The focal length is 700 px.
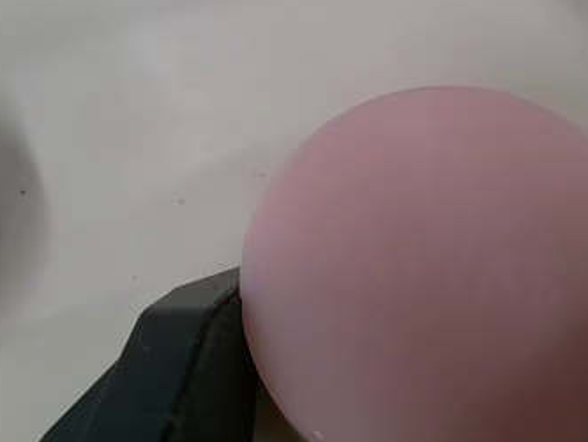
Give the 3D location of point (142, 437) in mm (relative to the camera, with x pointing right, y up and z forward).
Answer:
(-14, -20, 65)

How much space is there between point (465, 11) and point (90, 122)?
6.9 cm

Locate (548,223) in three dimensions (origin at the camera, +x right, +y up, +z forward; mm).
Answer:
(32, 0, 84)

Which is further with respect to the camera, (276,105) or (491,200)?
(276,105)

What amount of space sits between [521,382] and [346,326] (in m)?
0.021

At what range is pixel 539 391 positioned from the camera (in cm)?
7.6

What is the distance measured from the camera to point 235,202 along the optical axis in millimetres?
106

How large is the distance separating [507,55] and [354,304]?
60 mm

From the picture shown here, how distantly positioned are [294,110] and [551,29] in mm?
49

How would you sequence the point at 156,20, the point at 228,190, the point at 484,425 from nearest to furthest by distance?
the point at 484,425 → the point at 228,190 → the point at 156,20

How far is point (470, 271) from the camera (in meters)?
0.082

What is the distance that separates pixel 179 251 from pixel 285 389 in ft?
0.101

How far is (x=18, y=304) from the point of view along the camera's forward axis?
0.353 ft

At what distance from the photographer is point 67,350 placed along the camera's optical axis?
0.101 m

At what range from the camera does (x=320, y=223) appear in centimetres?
9.1

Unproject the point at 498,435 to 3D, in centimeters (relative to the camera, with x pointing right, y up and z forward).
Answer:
(2.3, -2.4, 7.6)

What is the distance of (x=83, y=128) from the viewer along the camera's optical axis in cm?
12.3

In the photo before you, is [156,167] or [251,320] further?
[156,167]

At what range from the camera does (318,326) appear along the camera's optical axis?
0.083 m

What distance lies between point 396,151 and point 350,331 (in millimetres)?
26

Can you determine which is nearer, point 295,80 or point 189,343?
point 189,343

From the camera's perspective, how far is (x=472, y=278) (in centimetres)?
8.2

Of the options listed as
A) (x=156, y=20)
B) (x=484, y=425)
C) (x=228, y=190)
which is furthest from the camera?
(x=156, y=20)
